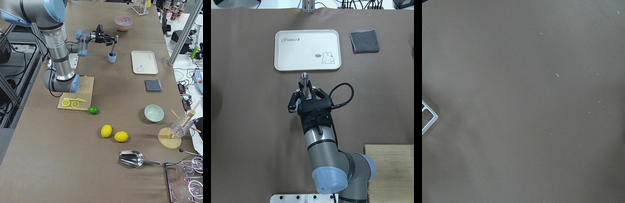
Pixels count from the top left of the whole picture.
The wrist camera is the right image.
Judging by eye, pixel (482, 33) is 0.383 m from the camera.
The z-distance from the camera to pixel (558, 66) is 0.363 m.
Depth-wise, of pixel (612, 156) and pixel (508, 19), the nearer is pixel (612, 156).
The camera sees pixel (553, 29) at a depth of 0.377 m.
In this image, the depth of pixel (454, 155) is roughly 0.342 m.
